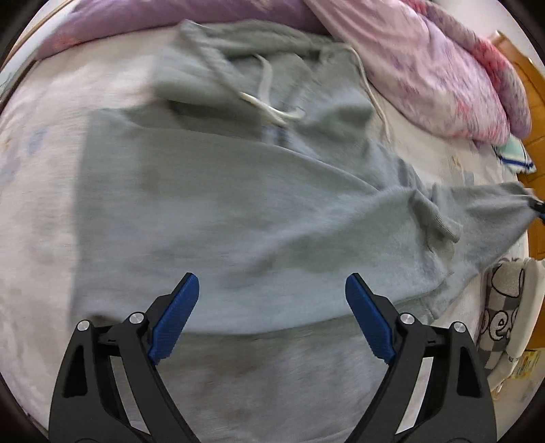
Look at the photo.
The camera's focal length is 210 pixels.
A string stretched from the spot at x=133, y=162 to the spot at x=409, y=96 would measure 455mm.
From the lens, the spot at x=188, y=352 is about 160mm away.
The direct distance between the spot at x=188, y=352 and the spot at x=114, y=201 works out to 165mm.
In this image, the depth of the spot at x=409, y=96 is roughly 288mm.
